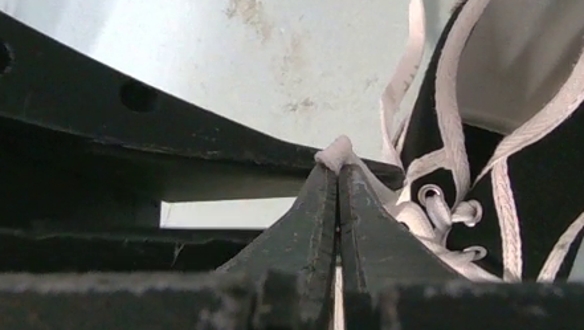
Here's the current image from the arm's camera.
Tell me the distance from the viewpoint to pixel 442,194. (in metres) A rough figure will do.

0.19 metres

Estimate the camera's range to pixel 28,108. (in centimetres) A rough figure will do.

12 centimetres

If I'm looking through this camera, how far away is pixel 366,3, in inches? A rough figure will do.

11 inches

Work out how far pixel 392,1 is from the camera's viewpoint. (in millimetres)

260 millimetres

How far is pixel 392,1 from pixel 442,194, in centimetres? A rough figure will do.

11 centimetres

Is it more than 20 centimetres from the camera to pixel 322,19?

Yes

